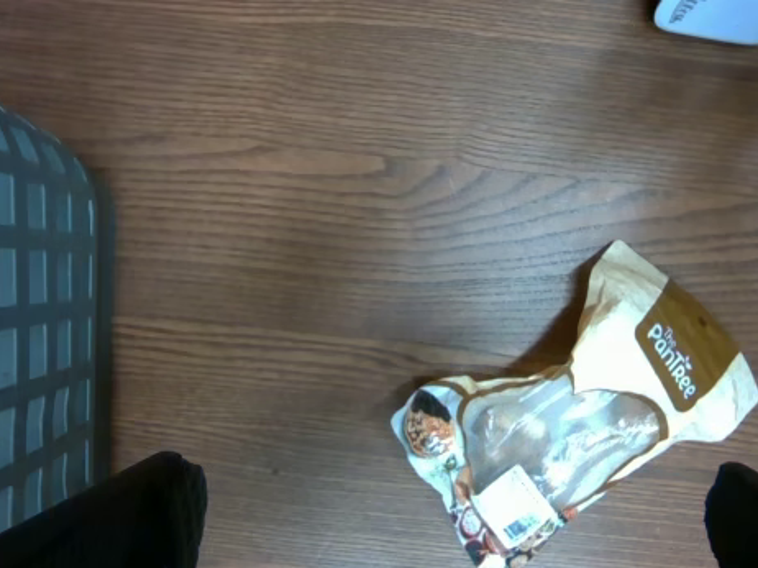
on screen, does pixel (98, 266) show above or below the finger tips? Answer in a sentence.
In the picture, pixel (98, 266) is above the finger tips.

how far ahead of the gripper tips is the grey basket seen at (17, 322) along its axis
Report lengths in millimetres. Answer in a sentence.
Along where the gripper points, the separation between its tips and the grey basket seen at (17, 322) is 139 millimetres.

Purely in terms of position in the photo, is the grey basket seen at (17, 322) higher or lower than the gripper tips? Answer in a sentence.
In the photo, the grey basket seen at (17, 322) appears higher than the gripper tips.

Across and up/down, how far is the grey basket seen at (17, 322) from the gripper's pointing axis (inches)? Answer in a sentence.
The alignment correction needed for the grey basket seen at (17, 322) in gripper coordinates is 7.8 inches to the left and 1.7 inches down.

